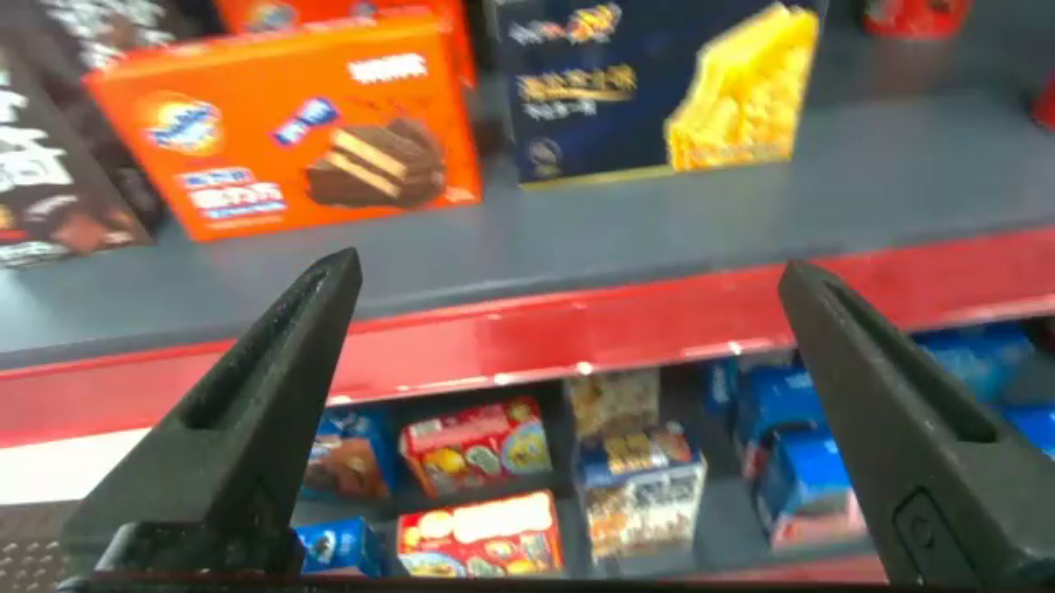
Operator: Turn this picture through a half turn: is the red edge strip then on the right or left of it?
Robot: Left
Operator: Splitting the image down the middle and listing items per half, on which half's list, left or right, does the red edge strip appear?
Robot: Right
